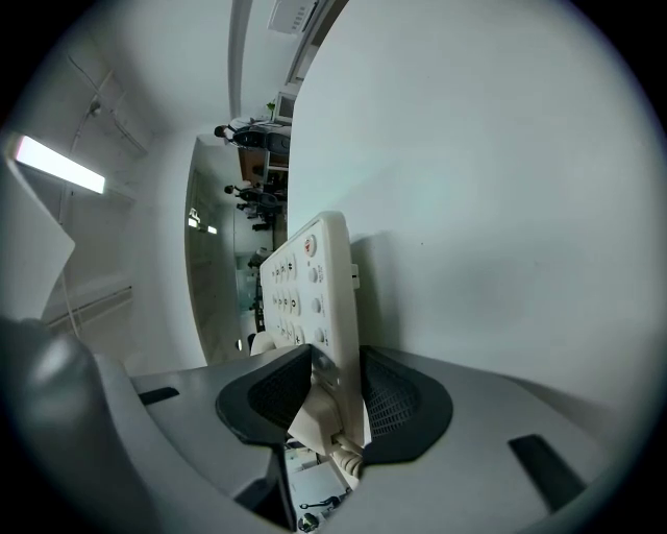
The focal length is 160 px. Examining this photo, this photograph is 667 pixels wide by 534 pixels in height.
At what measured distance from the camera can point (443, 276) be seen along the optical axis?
2.99 inches

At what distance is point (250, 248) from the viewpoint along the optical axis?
6.17 meters

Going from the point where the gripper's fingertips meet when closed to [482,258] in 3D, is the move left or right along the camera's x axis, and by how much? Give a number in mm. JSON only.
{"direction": "right", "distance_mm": 76}

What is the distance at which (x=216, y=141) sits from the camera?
1.98 m

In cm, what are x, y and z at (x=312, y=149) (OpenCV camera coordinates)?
(-3.9, -20.3, 23.0)

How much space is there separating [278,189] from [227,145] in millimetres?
1659

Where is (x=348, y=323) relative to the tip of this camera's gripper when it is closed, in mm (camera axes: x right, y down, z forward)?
(16, -18, -10)

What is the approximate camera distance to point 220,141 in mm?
2016

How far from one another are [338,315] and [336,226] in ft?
0.18

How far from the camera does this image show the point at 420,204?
0.08m

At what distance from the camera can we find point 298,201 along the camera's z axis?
300 millimetres

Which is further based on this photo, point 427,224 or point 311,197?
point 311,197

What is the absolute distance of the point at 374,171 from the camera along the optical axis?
4.51 inches

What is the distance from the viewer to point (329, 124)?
17.1 cm

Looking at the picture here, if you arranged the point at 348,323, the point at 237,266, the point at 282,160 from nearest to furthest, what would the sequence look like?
the point at 348,323 < the point at 282,160 < the point at 237,266

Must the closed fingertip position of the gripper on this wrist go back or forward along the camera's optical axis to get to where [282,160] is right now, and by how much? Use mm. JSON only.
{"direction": "forward", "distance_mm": 3205}

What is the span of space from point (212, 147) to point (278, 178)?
1.94 metres

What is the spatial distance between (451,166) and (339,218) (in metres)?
0.07

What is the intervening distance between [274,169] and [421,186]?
3.50 metres

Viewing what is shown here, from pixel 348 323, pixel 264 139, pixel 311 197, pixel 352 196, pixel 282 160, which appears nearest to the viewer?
pixel 348 323

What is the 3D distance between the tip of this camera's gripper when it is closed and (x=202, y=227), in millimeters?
5986

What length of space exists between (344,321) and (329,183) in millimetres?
167

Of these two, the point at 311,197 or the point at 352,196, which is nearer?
the point at 352,196

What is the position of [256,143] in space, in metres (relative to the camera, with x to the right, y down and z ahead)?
(-1.049, -1.678, 1.654)

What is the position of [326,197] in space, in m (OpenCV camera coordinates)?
(-0.011, -0.092, 0.194)

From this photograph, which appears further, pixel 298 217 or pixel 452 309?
pixel 298 217

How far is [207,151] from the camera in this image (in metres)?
2.28
